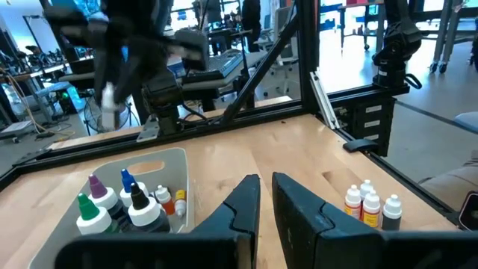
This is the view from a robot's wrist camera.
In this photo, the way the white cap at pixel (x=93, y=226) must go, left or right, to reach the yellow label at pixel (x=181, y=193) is right.
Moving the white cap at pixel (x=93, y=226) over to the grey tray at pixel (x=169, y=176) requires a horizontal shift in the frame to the right.
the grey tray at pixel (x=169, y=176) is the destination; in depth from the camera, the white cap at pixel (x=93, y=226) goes farther
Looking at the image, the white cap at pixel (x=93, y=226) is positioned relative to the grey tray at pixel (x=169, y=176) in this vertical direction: down.
